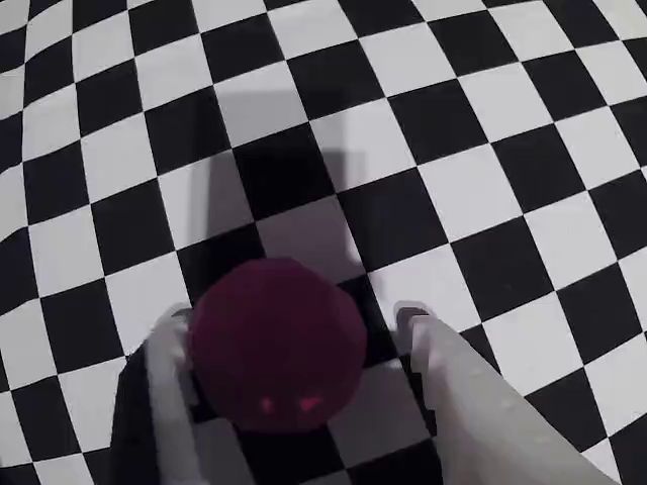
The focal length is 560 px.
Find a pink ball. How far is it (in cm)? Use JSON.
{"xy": [277, 338], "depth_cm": 9.3}
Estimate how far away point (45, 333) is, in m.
0.119
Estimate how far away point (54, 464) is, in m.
0.110
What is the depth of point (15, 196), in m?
0.129
